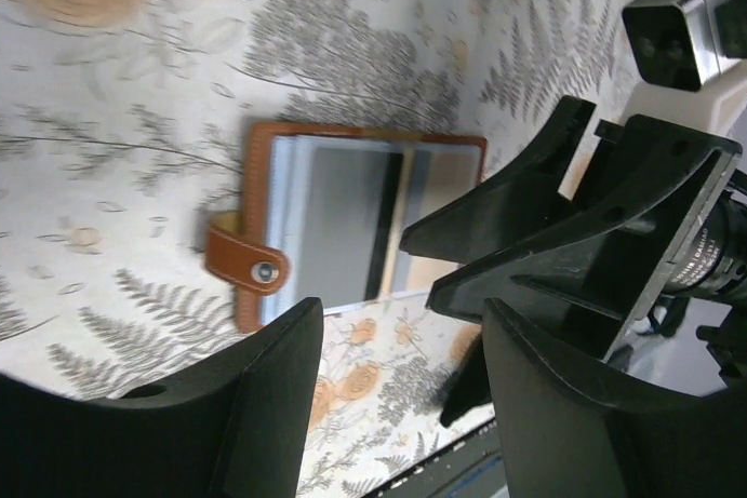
Question: Camera view: the card holder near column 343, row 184 left or right of the gripper?
Answer: Left

Question: By how much should the gripper move forward to bring its tips level with the card holder (inches)? Round it. Write numbers in words.
Answer: Three inches

